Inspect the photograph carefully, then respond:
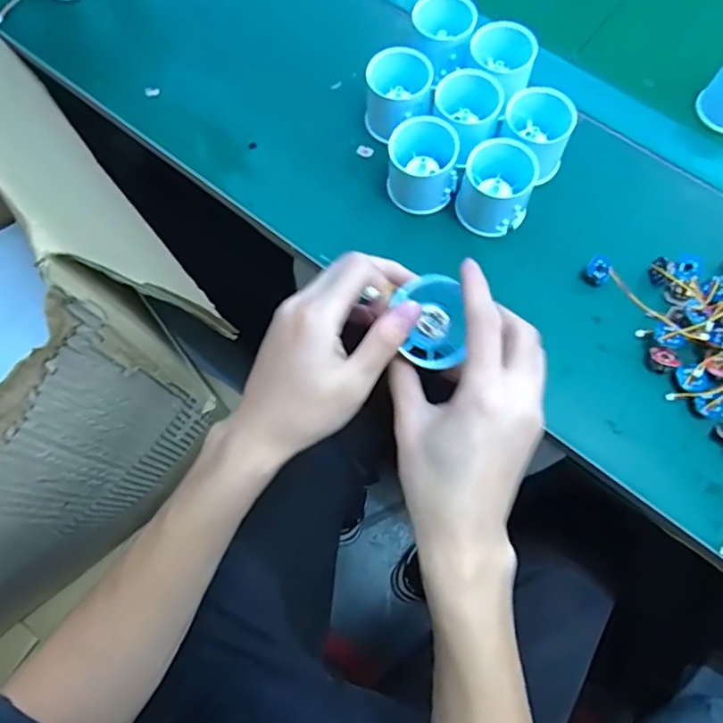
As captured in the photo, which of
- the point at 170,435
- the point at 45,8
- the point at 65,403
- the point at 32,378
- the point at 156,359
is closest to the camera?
the point at 32,378

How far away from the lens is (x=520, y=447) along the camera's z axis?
29.9 cm

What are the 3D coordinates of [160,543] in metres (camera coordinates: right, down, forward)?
(-0.116, 0.105, 0.323)

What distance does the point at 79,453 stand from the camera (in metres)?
0.393

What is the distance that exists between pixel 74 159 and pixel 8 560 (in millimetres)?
321

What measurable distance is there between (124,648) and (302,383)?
183 mm

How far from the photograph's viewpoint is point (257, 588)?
1.748 ft

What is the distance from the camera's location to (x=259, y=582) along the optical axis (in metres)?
0.536

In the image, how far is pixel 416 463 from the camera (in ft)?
0.984

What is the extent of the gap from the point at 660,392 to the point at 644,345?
3.6cm

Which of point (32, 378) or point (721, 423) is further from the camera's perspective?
point (721, 423)

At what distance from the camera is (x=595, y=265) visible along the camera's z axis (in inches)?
16.70

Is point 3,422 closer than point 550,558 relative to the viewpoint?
Yes

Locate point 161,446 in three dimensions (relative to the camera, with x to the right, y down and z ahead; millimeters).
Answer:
(-172, 73, 481)

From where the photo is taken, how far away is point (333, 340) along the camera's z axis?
30.9cm

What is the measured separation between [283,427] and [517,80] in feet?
1.101

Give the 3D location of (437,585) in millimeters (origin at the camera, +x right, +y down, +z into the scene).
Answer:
(40, 118, 295)

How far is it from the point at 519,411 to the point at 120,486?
349 mm

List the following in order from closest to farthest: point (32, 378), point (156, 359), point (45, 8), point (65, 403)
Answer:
point (32, 378) → point (65, 403) → point (156, 359) → point (45, 8)

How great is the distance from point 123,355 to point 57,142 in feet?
0.740

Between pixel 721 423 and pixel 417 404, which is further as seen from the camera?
pixel 721 423

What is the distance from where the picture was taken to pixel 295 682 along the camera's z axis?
0.465 meters

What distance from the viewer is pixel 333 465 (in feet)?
1.950
